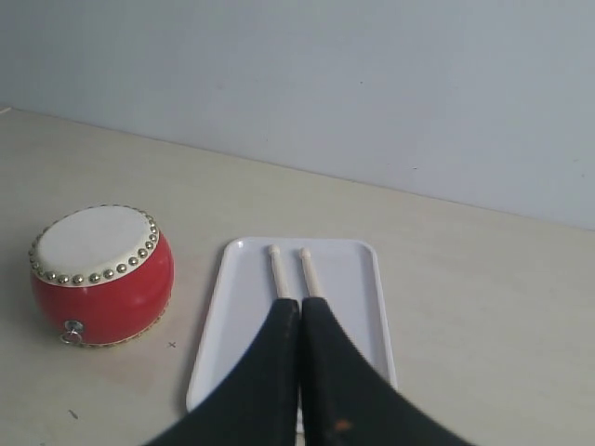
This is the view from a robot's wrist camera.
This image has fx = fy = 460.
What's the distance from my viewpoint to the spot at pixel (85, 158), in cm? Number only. 79.8
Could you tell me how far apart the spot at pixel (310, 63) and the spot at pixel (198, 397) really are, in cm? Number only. 45.2
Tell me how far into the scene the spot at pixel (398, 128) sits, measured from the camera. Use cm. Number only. 65.6
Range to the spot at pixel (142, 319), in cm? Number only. 47.0
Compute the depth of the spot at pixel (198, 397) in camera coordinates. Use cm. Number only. 42.8
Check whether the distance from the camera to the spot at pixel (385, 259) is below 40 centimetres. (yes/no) No
